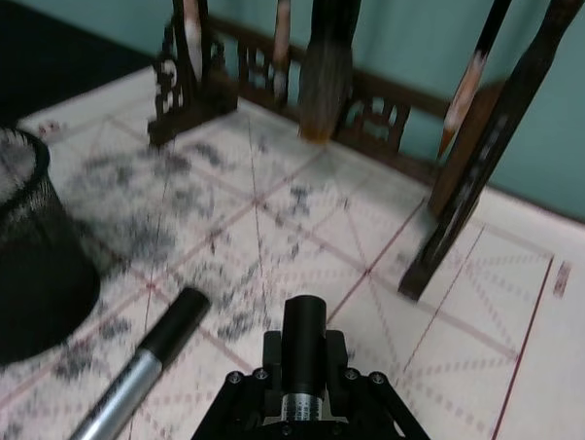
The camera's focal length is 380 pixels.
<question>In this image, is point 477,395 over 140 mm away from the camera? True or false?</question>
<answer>True.</answer>
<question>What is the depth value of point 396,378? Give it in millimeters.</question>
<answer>203 mm.</answer>
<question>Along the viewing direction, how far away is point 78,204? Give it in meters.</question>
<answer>0.278 m.</answer>
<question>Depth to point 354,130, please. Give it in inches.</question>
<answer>10.1 in.</answer>
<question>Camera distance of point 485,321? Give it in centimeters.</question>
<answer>23.0 cm.</answer>
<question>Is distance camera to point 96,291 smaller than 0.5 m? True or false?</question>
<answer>True.</answer>
